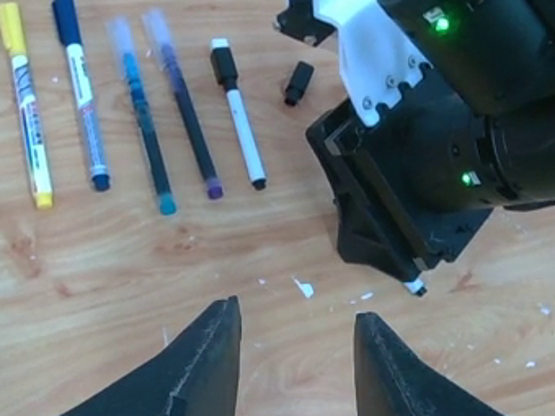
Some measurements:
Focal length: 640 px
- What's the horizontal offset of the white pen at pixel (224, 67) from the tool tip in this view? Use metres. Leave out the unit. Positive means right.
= -0.05
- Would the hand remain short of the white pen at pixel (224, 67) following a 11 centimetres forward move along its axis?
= yes
